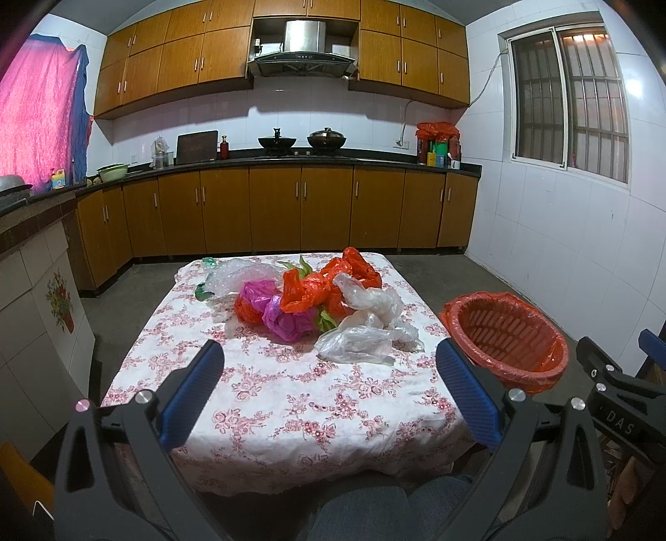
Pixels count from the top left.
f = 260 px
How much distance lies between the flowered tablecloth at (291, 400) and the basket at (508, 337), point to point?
About 0.54 meters
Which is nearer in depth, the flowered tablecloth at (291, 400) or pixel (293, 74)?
The flowered tablecloth at (291, 400)
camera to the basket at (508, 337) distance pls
About 0.51 meters
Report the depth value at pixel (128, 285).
About 1.45 meters
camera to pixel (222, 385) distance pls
About 0.29 meters
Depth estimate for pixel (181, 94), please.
About 1.58 meters
